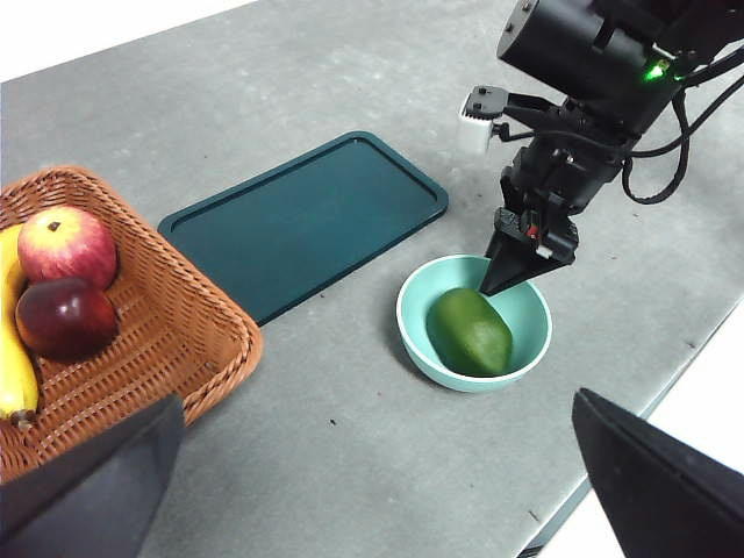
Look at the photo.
The approach depth from the fingertips to the banana near x=15, y=373 is about 0.222 m.
Compared with the fingertips, the avocado near x=471, y=333 sits off to the side by 0.070 m right.
With respect to the gripper tips, the lateral displacement of the maroon fruit near x=65, y=320 is 0.228 m left.
The forward distance from the fingertips along the tool axis to the wicker basket near x=140, y=349 is 0.275 m.
In this image, the depth of the peach-like fruit near x=68, y=247 is roughly 0.410 m.
